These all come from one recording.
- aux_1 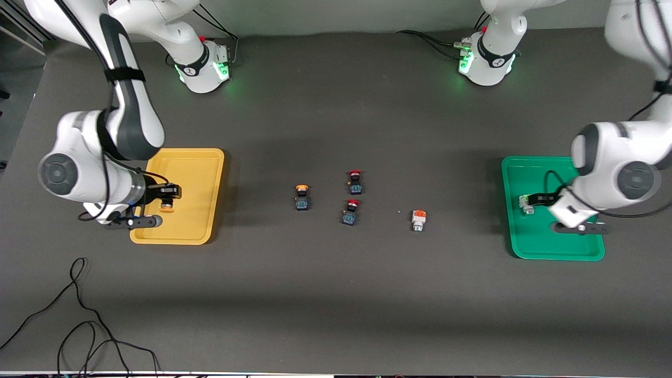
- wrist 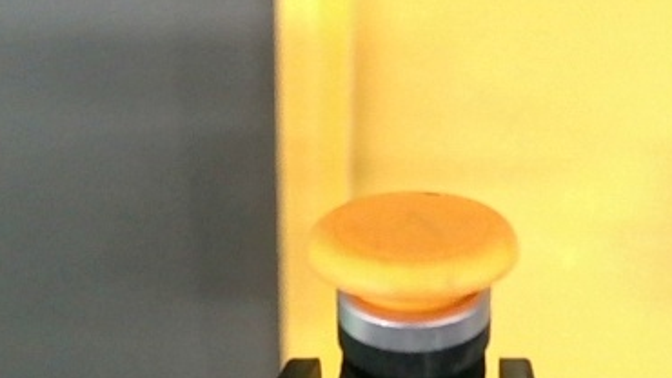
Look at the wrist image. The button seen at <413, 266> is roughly 3.9 cm across.
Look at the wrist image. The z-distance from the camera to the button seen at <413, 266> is 12.2 cm.
